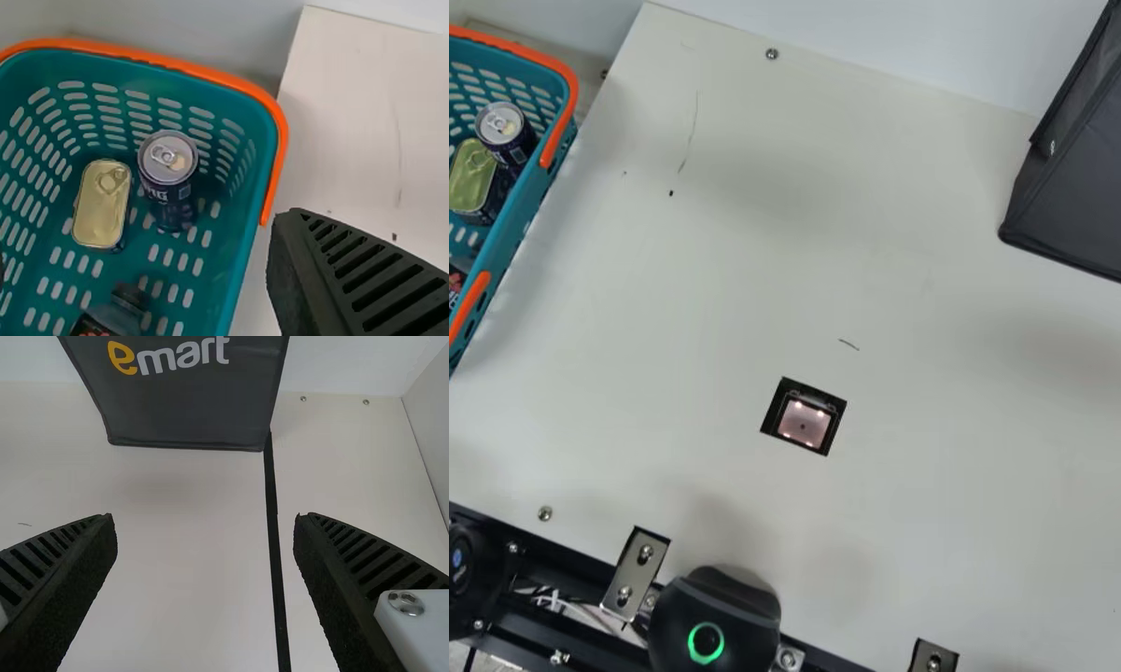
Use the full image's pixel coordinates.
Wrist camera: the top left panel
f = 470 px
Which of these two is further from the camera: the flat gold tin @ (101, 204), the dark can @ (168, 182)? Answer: flat gold tin
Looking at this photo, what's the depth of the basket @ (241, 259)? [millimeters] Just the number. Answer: 331
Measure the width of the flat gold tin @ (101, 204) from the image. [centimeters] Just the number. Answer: 5.8
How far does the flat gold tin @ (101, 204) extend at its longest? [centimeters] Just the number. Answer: 10.3
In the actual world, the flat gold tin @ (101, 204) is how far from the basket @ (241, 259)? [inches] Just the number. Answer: 8.9
